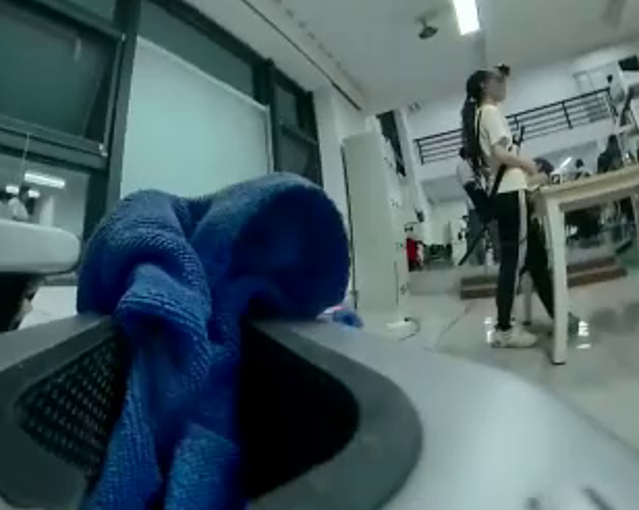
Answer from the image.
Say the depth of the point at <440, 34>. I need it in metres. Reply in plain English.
3.12 m or so.
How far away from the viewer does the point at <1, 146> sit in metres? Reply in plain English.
0.80 m, roughly.
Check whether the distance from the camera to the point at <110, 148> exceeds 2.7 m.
no
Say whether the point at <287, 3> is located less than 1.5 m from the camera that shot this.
no
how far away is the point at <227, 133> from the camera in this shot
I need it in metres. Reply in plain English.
2.27 m.
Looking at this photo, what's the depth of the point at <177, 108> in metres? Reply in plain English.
The camera is 1.80 m from the point at <177, 108>.
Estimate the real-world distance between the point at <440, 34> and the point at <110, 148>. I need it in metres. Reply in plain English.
It's about 3.65 m.
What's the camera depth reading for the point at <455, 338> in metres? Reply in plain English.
Roughly 2.10 m from the viewpoint.
